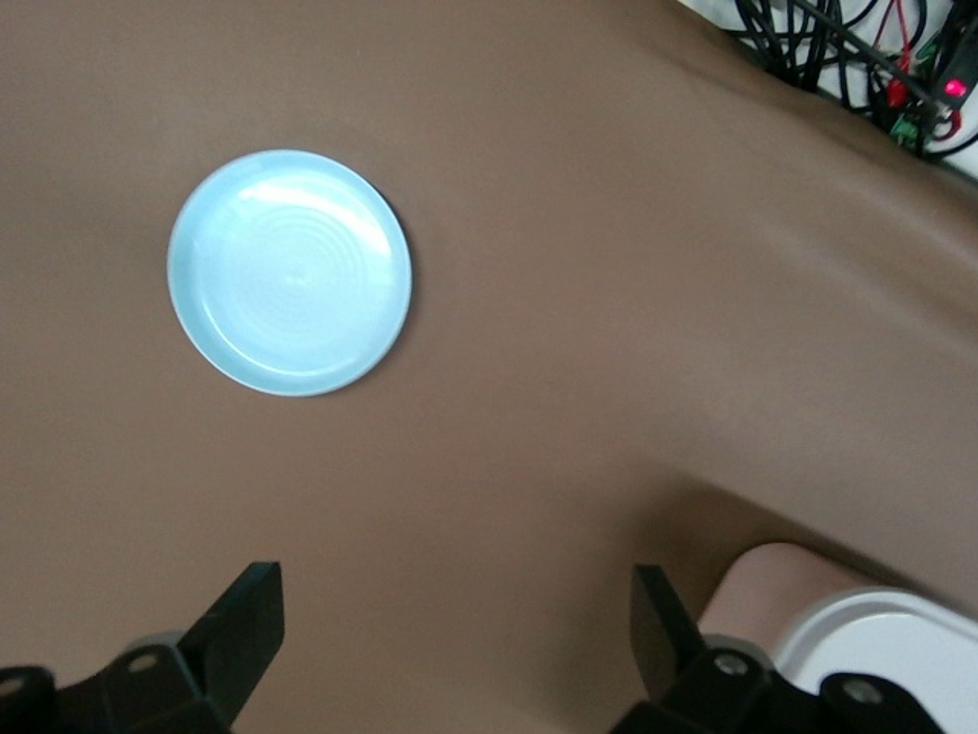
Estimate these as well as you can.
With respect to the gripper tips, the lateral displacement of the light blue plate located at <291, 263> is 14.9 centimetres left.
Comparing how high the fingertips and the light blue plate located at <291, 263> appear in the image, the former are lower.
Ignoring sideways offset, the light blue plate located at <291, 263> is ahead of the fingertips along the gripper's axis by 31.0 centimetres.
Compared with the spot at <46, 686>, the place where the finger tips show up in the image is higher.
